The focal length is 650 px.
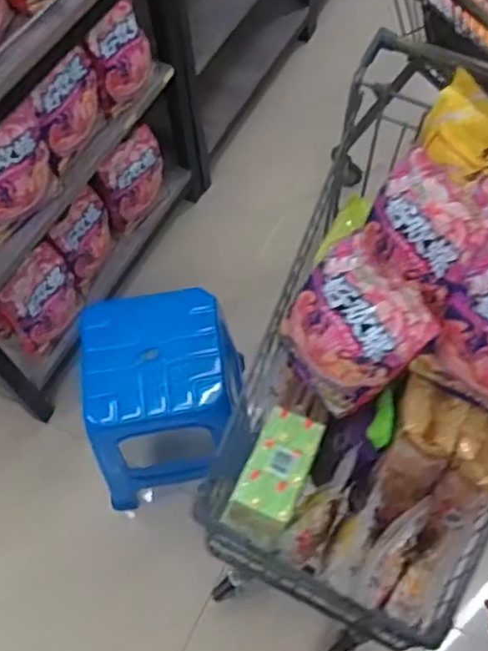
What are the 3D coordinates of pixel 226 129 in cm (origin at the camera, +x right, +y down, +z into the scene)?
(-5.9, -67.4, 220.8)

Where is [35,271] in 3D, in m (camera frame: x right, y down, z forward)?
(-0.463, -0.124, 1.493)

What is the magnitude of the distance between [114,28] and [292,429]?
92.9 cm

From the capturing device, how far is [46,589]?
6.479 feet

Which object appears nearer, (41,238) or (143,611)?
(41,238)

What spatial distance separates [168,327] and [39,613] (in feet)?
3.691

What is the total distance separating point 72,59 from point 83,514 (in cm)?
126.7

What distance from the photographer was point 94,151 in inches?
58.17

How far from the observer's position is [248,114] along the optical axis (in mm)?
2307

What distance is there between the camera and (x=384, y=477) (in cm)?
92.5

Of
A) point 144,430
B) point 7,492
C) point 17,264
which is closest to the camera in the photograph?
point 144,430

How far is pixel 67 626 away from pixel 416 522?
1.443 metres

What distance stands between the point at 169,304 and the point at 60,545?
0.967 m

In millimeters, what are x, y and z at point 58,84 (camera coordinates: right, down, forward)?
(-358, -470, 1268)

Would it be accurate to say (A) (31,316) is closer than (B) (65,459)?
Yes

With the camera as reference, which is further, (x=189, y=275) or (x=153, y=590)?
(x=189, y=275)

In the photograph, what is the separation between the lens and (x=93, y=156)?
1.490 m

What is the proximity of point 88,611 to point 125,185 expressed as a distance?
123.3 centimetres

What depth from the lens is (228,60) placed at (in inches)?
81.48

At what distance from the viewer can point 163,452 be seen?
1.713m

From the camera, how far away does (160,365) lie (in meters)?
1.298

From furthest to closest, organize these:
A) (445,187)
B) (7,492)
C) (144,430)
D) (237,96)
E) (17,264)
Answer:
(237,96)
(7,492)
(17,264)
(144,430)
(445,187)

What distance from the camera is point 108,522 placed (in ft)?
6.462
